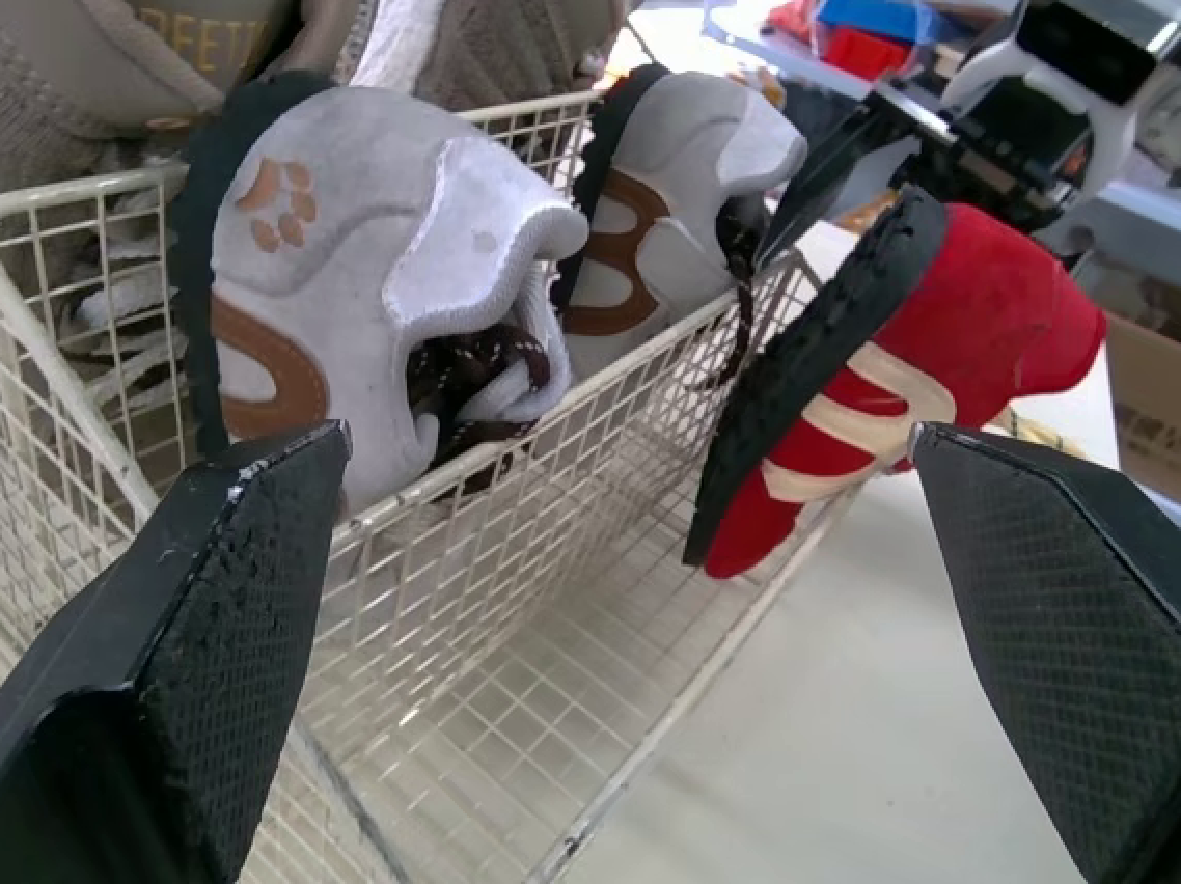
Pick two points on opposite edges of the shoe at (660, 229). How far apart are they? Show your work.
Physical size ≈ 6.7 cm
Endpoints: (576, 186), (743, 273)
Size in the image = √((743 - 576)² + (273 - 186)²) = 188 px
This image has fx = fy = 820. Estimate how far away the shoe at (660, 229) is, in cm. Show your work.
Distance = focal length × physical size / size in the image = 820 × 6.7 / 188 = 29.2 cm
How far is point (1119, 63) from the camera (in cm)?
24.6
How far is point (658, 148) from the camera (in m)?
0.28
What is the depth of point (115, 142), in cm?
16.7
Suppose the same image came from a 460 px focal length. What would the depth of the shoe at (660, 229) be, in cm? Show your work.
Distance = focal length × physical size / size in the image = 460 × 6.7 / 188 = 16.4 cm
